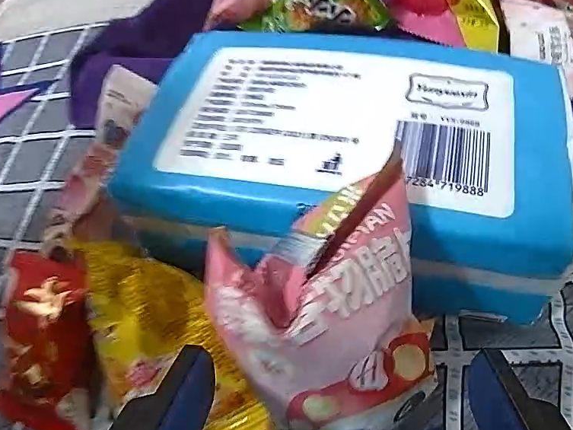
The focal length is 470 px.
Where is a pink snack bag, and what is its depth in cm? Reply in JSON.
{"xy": [322, 329], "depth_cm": 9.9}
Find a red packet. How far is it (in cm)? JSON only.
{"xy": [47, 339], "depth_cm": 14.2}
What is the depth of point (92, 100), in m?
0.233
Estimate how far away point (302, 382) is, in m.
0.103
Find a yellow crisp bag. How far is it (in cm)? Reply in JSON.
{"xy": [144, 308], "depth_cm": 12.6}
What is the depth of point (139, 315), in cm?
12.6
